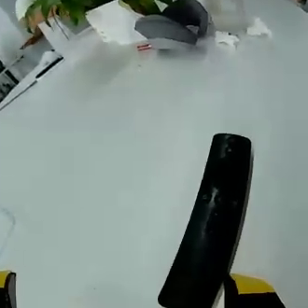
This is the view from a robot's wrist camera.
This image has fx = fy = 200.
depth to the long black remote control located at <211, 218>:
137mm
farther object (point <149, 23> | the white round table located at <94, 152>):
point <149, 23>
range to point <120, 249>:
151mm
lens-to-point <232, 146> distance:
167mm
